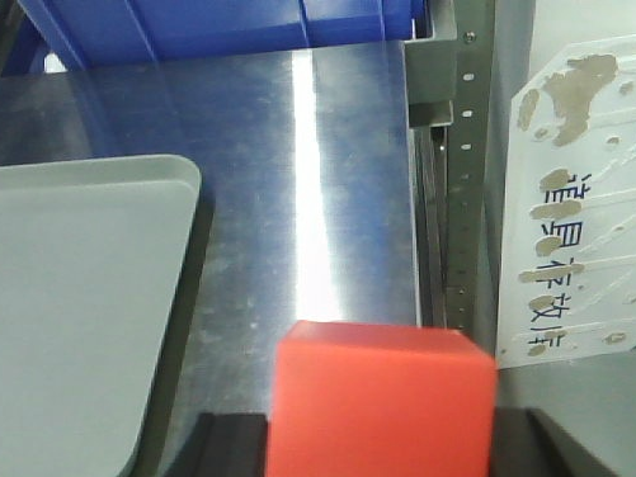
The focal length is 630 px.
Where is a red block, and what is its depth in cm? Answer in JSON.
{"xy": [380, 433], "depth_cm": 9.4}
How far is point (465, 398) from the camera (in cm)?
9.4
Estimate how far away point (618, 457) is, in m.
1.060
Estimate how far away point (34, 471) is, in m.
0.305
